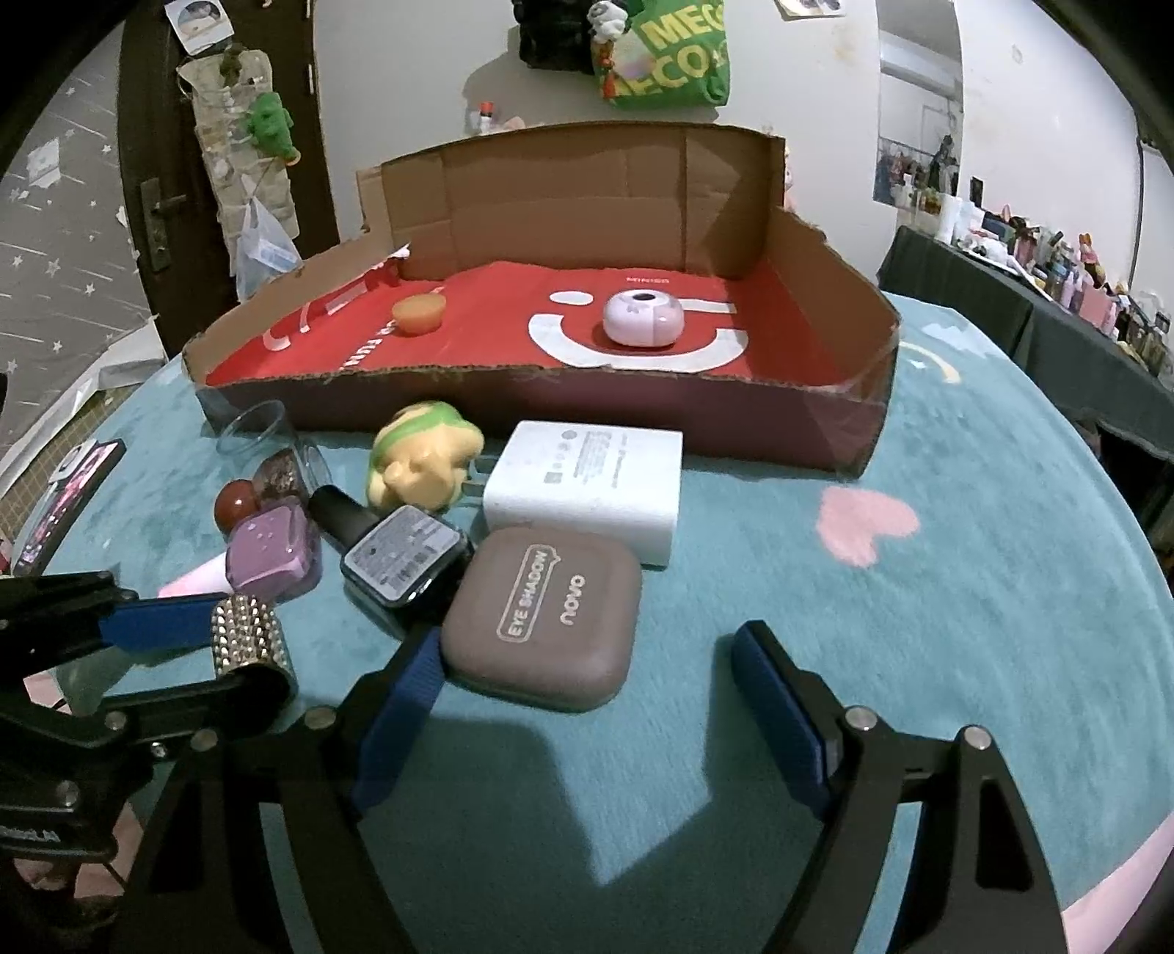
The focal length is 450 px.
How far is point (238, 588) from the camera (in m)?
0.118
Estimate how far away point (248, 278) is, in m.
0.831
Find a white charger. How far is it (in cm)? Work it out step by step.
Position in the image: (588, 478)
Edge pixels: (487, 482), (679, 499)
Apparent size = √((679 − 487)² + (499 − 482)²) = 193 px
True size ≈ 5.7 cm
Distance from the camera = focal length × true size ÷ apparent size = 450 × 5.7 ÷ 193 = 13.3 cm
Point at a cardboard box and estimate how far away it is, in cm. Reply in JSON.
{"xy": [633, 197], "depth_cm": 30.5}
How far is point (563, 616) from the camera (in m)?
0.107
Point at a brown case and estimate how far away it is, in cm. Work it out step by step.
Position in the image: (540, 624)
Edge pixels: (454, 601), (634, 631)
Apparent size = √((634 − 454)² + (631 − 601)²) = 182 px
True size ≈ 4.6 cm
Distance from the camera = focal length × true size ÷ apparent size = 450 × 4.6 ÷ 182 = 11.4 cm
